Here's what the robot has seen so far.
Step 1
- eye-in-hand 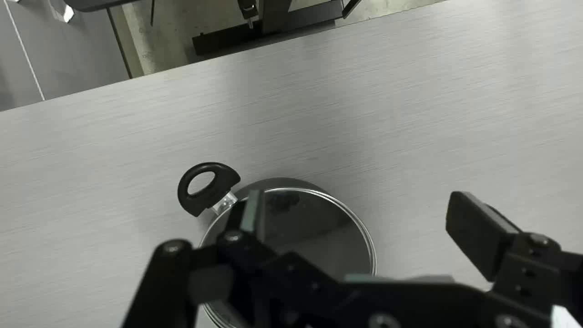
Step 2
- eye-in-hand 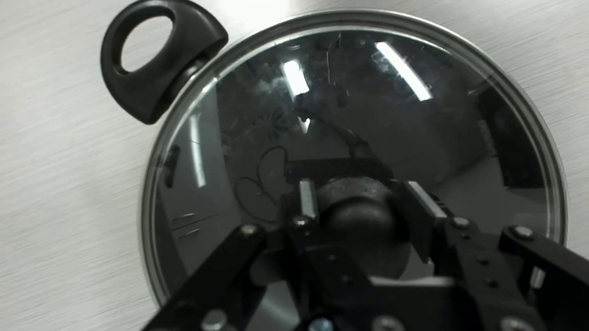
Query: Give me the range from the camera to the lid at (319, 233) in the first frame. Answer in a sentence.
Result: The distance between the camera and the lid at (319, 233) in the first frame comes out to 19.0 inches.
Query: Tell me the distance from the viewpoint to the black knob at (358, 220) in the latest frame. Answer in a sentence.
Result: The distance from the camera to the black knob at (358, 220) in the latest frame is 5.9 inches.
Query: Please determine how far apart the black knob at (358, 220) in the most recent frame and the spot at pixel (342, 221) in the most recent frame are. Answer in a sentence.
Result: From the black knob at (358, 220) in the most recent frame to the spot at pixel (342, 221) in the most recent frame it is 0.3 inches.
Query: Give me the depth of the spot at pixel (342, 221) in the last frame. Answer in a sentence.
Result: The distance between the lens and the spot at pixel (342, 221) in the last frame is 5.9 inches.
